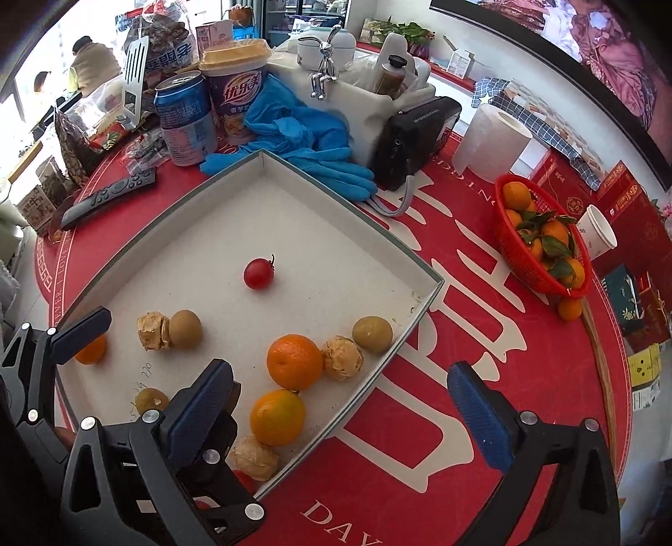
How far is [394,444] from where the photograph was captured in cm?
15.6

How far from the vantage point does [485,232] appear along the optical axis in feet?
0.840

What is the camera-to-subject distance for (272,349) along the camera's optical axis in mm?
148

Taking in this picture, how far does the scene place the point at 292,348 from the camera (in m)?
0.144

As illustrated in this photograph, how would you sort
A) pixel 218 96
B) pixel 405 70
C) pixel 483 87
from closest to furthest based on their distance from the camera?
pixel 405 70 → pixel 218 96 → pixel 483 87

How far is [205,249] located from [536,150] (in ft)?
5.085

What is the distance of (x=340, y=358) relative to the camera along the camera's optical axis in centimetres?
15.5

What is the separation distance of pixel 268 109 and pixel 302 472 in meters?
0.337

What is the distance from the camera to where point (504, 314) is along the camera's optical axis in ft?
0.697

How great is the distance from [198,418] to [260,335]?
10.2 cm

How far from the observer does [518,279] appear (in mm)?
235

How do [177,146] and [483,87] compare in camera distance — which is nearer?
[177,146]

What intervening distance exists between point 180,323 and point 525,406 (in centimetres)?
28.9

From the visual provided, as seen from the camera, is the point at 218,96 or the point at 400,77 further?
the point at 218,96

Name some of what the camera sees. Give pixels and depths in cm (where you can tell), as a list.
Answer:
- shallow white tray (308, 217): 22.5 cm
- cherry tomato (259, 273): 17.5 cm
- can (185, 122): 19.3 cm
- drink cup (237, 93): 20.3 cm
- remote (109, 198)
- paper roll (492, 143): 24.8 cm

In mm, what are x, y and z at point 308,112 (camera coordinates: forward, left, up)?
(226, 32, 183)

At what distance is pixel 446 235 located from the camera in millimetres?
245

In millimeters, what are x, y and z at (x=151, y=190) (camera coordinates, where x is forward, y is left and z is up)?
(227, 216, 112)
